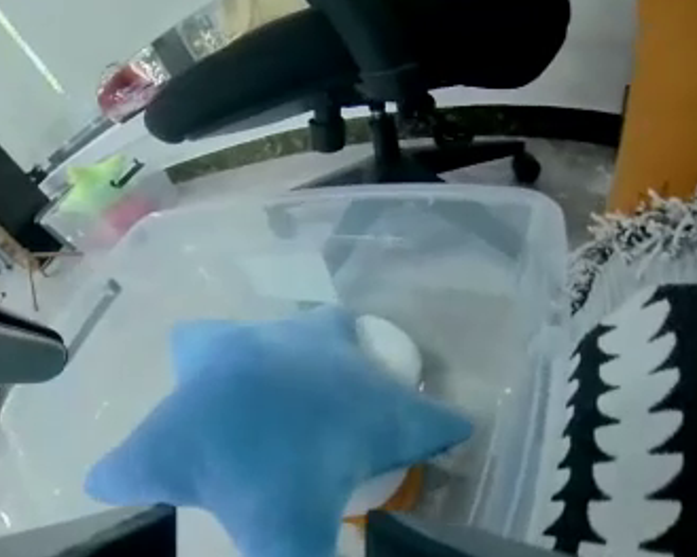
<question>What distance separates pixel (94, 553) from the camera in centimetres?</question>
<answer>About 3.4 centimeters from the camera.</answer>
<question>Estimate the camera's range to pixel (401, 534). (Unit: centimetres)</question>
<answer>About 6.2 centimeters.</answer>
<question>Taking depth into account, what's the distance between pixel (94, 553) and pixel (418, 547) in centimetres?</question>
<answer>Straight line: 6.9 centimeters.</answer>
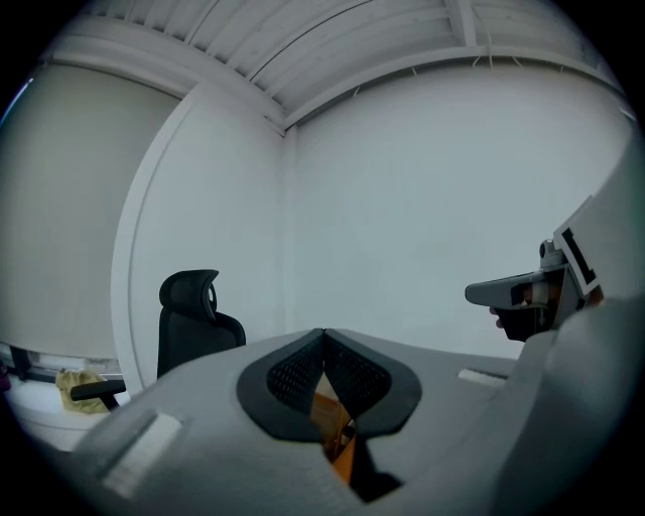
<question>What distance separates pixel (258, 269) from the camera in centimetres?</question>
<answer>About 100.3 centimeters from the camera.</answer>
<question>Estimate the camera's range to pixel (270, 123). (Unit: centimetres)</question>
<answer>About 127.7 centimeters.</answer>
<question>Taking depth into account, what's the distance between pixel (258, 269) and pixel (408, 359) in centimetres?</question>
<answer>Straight line: 106.3 centimeters.</answer>
